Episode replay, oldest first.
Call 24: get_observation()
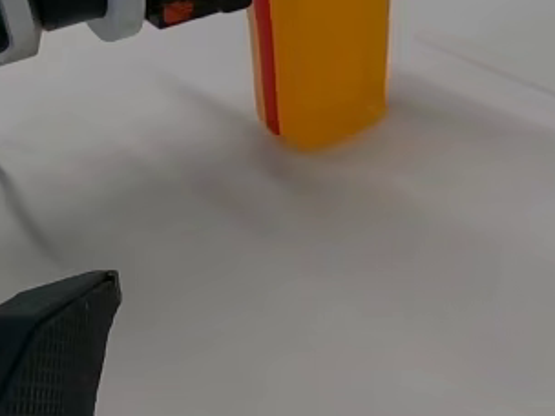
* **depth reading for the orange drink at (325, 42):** 31.1 cm
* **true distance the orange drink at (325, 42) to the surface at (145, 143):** 10.8 cm
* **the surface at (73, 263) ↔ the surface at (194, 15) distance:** 10.8 cm
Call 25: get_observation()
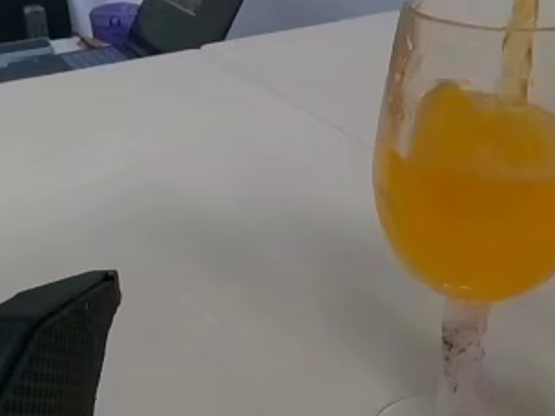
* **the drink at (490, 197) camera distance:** 20.5 cm
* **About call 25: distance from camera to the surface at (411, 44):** 20.9 cm
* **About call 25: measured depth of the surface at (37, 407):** 7.3 cm
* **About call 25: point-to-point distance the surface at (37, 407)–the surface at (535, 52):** 16.6 cm
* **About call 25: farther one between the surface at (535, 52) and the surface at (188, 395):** the surface at (188, 395)
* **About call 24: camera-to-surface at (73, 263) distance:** 28.8 cm
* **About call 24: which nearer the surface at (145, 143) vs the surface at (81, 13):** the surface at (81, 13)
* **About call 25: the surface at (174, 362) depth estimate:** 32.8 cm
